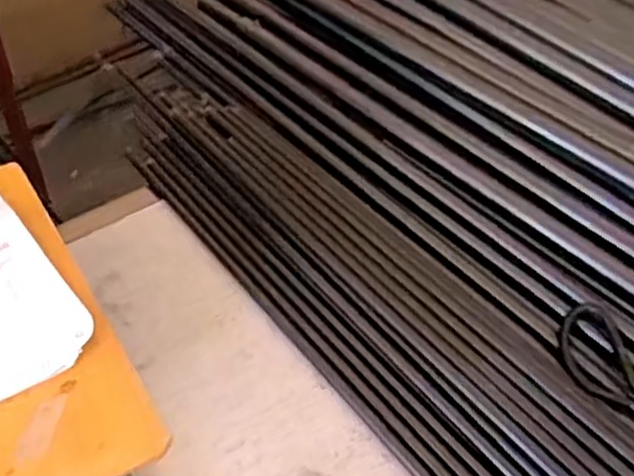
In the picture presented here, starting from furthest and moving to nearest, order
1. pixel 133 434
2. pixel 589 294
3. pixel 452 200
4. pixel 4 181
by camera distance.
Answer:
pixel 452 200 > pixel 589 294 > pixel 4 181 > pixel 133 434

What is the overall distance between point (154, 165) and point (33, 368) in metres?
0.323

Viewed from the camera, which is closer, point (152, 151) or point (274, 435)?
point (274, 435)

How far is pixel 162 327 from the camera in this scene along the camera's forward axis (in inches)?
24.96

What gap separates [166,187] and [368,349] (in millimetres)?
265

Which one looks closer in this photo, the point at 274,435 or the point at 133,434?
the point at 133,434

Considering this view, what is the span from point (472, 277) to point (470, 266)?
13 mm

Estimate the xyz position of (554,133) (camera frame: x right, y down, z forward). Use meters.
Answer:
(0.223, -0.095, 0.749)

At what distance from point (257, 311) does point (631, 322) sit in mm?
321

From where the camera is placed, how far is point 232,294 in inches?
26.22

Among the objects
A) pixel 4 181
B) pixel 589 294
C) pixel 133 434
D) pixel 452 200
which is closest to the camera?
pixel 133 434

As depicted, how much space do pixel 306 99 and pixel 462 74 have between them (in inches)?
6.28

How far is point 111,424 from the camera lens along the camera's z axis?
1.493 feet

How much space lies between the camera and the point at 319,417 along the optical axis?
0.598 meters

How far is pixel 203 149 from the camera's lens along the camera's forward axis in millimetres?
766

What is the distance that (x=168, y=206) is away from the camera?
0.728m

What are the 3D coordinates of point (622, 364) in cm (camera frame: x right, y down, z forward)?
(25.3, 10.8, 63.6)

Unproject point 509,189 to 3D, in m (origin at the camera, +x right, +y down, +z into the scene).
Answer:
(0.181, -0.043, 0.735)

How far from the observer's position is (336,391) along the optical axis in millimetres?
613

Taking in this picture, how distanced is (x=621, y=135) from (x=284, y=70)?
13.54 inches

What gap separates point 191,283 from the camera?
67.1cm

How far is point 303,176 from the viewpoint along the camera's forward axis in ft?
2.498
